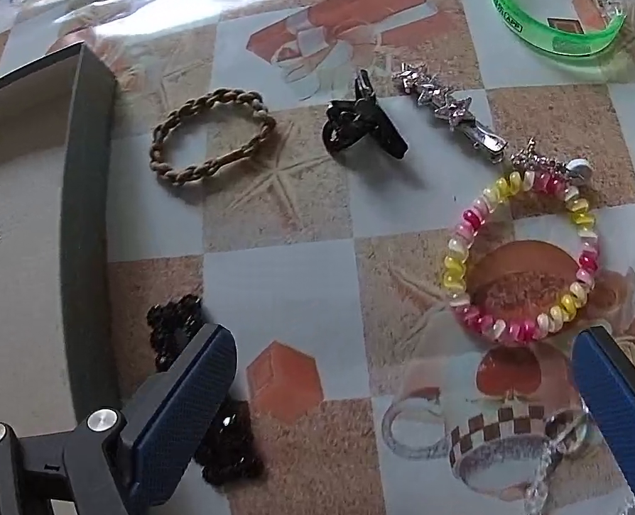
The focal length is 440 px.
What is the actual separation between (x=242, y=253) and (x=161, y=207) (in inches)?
1.91

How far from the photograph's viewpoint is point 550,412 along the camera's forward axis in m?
0.152

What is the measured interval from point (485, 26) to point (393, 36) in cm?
4.8

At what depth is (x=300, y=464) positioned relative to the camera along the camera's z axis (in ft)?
0.547

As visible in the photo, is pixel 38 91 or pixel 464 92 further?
pixel 38 91

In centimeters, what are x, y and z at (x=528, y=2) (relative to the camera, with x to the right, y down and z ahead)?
(10.9, -13.7, 18.5)

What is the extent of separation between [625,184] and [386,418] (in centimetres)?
14.8

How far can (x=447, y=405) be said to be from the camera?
16.1 cm

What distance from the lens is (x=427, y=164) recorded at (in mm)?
179

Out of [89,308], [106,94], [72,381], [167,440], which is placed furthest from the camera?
[106,94]

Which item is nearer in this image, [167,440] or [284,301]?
[167,440]

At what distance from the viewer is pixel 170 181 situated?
196 millimetres

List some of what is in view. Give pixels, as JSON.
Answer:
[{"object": "beaded bracelet", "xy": [522, 258]}]

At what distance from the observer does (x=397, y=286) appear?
0.567ft

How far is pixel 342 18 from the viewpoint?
7.92 inches

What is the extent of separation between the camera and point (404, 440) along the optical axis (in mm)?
161

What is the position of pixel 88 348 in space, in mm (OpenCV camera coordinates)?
(-100, 41, 168)

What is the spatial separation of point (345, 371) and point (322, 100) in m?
0.120
